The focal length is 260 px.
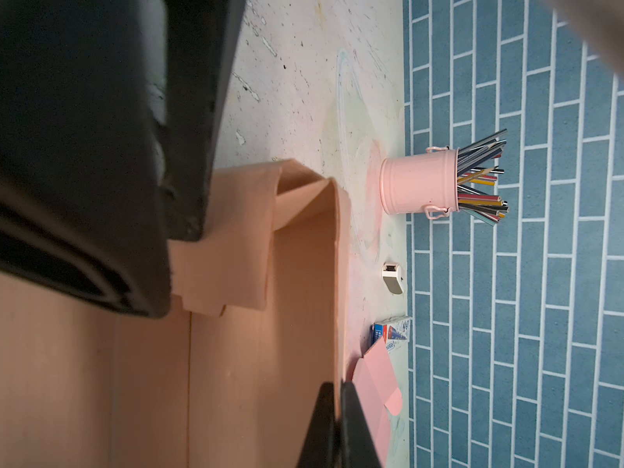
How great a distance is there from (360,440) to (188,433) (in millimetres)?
130

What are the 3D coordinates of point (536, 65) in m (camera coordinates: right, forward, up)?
(0.412, 0.463, 0.290)

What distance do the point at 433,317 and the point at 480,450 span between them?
0.975ft

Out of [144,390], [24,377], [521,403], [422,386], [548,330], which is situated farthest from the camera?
[422,386]

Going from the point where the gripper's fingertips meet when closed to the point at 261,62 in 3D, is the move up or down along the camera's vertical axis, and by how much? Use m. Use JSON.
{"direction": "up", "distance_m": 0.180}

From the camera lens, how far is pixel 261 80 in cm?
21.6

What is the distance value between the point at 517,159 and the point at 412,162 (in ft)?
0.814

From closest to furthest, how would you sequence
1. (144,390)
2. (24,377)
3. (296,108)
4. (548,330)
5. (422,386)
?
(24,377)
(144,390)
(296,108)
(548,330)
(422,386)

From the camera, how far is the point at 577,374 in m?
0.448

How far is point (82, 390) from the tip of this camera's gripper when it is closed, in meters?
0.108

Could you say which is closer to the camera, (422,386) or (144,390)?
(144,390)

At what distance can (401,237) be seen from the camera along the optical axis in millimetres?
552

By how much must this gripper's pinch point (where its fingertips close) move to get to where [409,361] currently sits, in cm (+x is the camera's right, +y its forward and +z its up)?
(23.9, 54.4, -24.6)

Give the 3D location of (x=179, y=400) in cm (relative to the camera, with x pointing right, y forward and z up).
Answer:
(-7.2, 14.8, -8.6)

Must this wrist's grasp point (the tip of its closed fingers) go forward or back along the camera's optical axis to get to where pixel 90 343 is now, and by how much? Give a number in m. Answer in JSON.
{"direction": "forward", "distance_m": 0.029}

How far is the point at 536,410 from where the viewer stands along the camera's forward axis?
488 millimetres

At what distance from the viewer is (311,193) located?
100 millimetres

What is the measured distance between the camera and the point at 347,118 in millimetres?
342

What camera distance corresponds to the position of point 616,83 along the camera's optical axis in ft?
1.328

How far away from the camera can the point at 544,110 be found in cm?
45.9

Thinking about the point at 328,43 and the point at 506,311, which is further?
the point at 506,311

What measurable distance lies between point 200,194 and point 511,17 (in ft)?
2.243

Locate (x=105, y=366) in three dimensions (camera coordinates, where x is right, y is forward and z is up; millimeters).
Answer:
(-92, 125, -56)

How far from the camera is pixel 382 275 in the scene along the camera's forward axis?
443 mm

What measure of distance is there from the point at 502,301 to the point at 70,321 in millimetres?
641

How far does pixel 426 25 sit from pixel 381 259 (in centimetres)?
49.3
